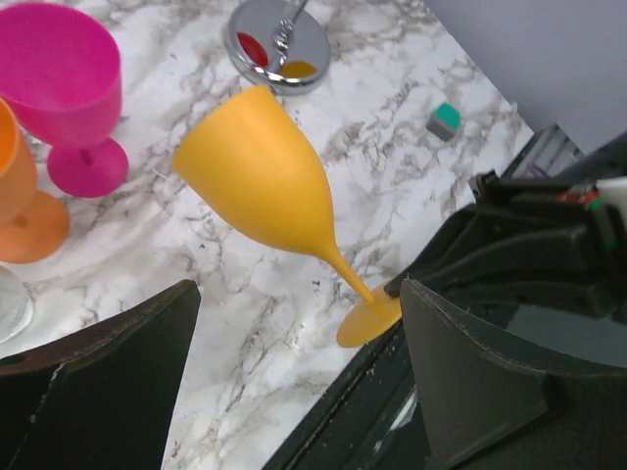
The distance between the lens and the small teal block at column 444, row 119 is 23.1 inches.
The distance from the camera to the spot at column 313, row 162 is 9.7 inches.
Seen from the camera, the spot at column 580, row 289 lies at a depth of 7.4 inches.
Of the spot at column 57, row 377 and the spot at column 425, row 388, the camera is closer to the spot at column 57, row 377.
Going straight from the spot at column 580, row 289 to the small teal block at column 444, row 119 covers 18.0 inches.
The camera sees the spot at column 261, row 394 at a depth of 15.8 inches.
